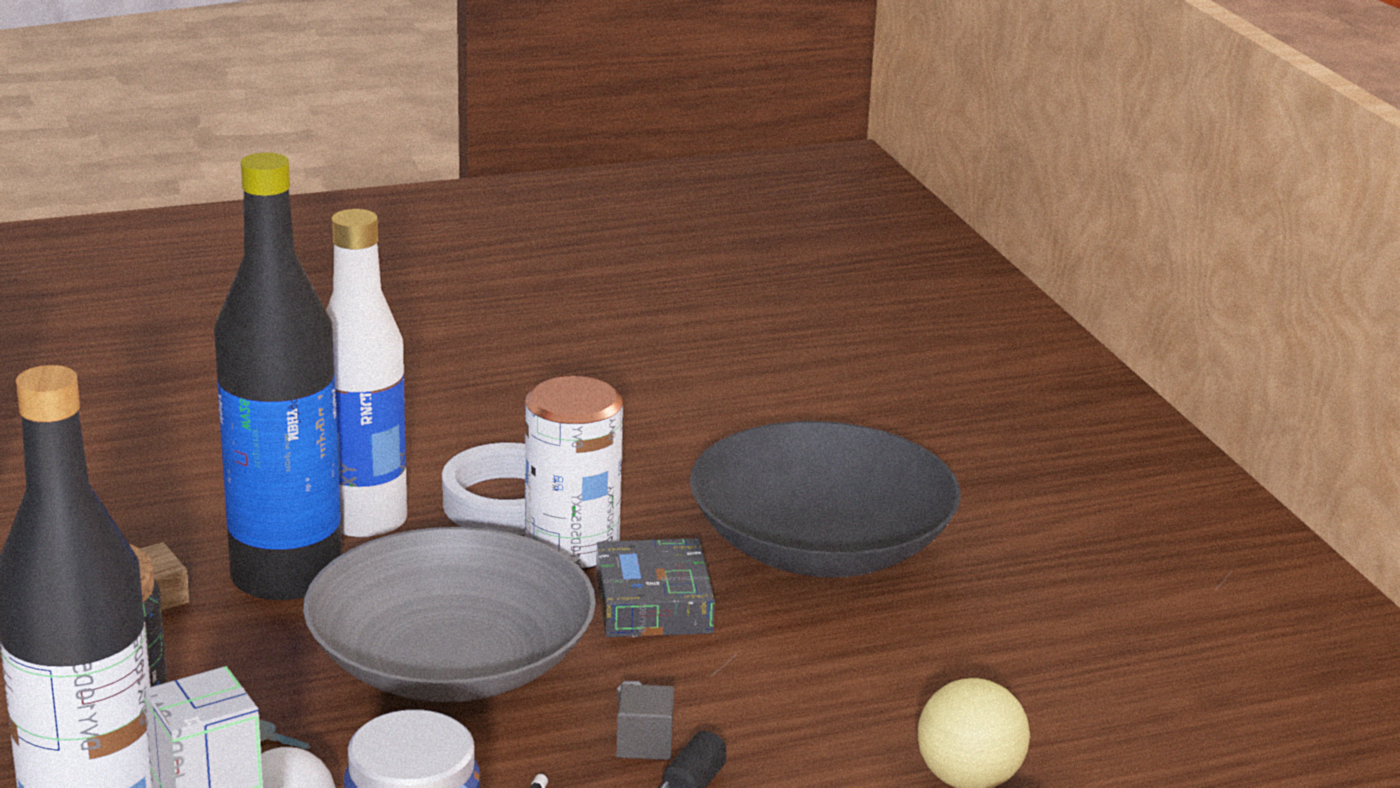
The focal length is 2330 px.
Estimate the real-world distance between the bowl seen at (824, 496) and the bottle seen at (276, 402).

0.42 m

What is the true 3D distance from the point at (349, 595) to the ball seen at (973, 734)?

0.43 m

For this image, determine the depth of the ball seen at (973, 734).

1.37 m

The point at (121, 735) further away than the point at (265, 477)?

No

